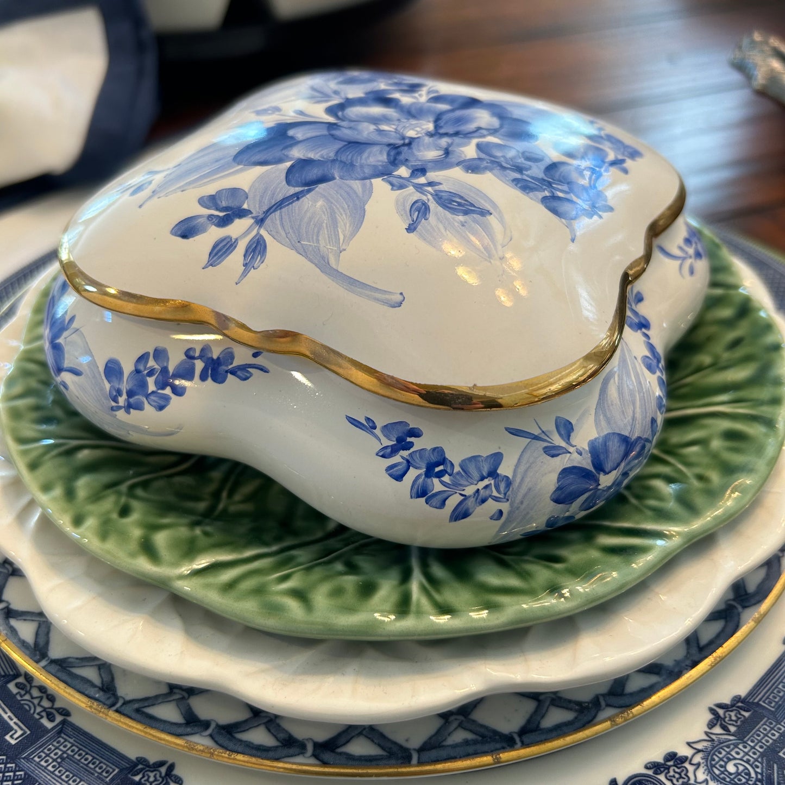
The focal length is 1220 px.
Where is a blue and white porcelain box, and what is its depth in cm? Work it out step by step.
Position in the image: (386, 302)
Endpoints: (56, 283), (692, 316)
Size in the image = sqrt((692 - 56)^2 + (316 - 283)^2) = 637 px
True size ≈ 15.5 cm
Distance = focal length * true size / size in the image = 1220 * 15.5 / 637 = 29.7 cm
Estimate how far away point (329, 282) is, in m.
0.288
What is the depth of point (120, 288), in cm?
29.9
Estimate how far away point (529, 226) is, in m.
0.295
